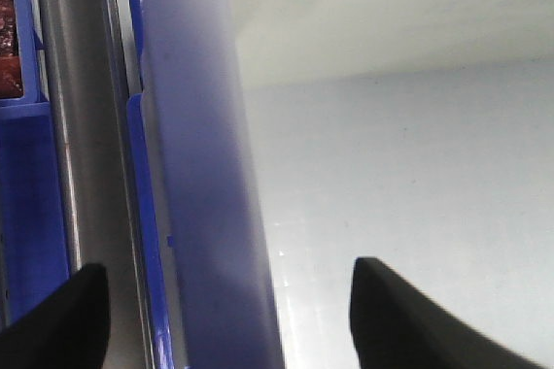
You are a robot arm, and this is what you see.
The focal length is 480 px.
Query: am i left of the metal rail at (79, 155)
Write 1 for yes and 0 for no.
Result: 0
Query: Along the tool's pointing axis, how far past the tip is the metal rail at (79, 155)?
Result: Along where the gripper points, the separation between its tips and the metal rail at (79, 155) is 15.6 centimeters.
